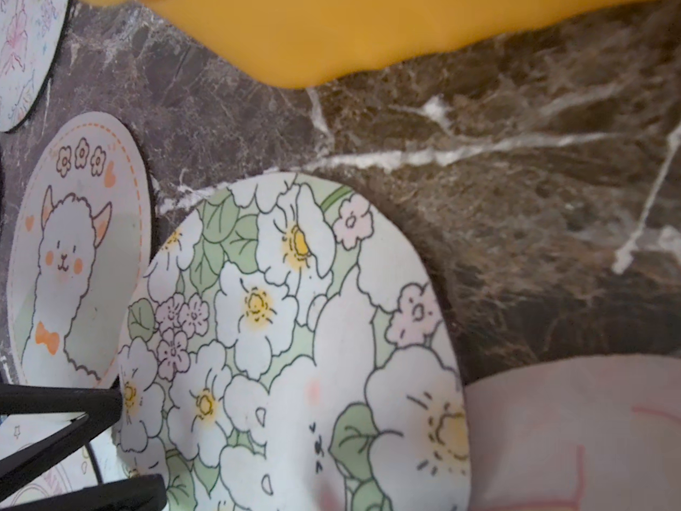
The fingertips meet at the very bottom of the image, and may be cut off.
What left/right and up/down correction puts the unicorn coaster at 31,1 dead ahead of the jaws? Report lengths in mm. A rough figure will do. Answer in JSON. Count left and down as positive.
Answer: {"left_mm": 263, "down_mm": -156}
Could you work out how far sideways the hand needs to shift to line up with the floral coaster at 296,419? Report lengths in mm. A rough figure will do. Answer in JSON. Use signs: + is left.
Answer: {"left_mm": 24}
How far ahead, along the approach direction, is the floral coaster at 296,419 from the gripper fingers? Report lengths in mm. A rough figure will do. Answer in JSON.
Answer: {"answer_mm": 33}
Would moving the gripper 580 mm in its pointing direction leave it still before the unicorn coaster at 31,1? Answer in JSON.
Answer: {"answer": false}
